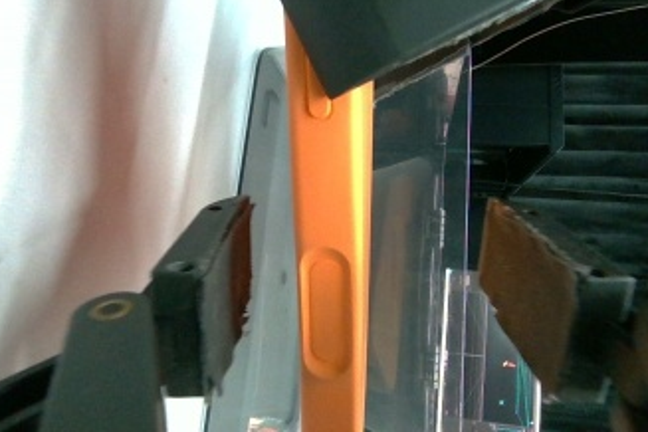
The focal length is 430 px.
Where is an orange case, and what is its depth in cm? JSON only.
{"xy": [329, 121], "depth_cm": 6.3}
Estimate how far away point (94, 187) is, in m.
0.11
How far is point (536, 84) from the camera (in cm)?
133.4
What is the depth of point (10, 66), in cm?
8.4
